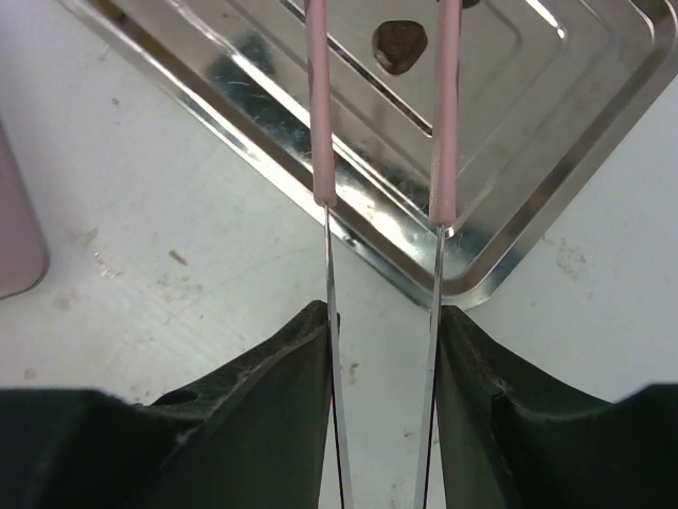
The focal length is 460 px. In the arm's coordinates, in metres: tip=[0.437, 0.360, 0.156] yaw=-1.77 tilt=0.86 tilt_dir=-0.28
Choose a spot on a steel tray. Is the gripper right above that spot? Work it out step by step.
Steel tray: at (571, 63)
Spot straight below the gripper: (365, 278)
Offset right in the image ≈ 0.132 m
Offset up in the image ≈ 0.139 m
Image right, in the arm's axes = (cos(yaw), sin(yaw)) = (cos(-1.77), sin(-1.77)) = (-0.198, -0.980)
Image up, in the arm's axes = (-sin(yaw), cos(yaw)) = (0.980, -0.198)
Move = offset right × image right + offset up × image up = 0.132 × (-0.198, -0.980) + 0.139 × (0.980, -0.198) = (0.110, -0.157) m
Goal = tip + move = (0.437, 0.360) + (0.110, -0.157) = (0.547, 0.203) m
Length of the move = √(0.110² + (-0.157)²) = 0.192 m
Lined up (within 0.02 m)? 0.192 ≥ 0.02, so no
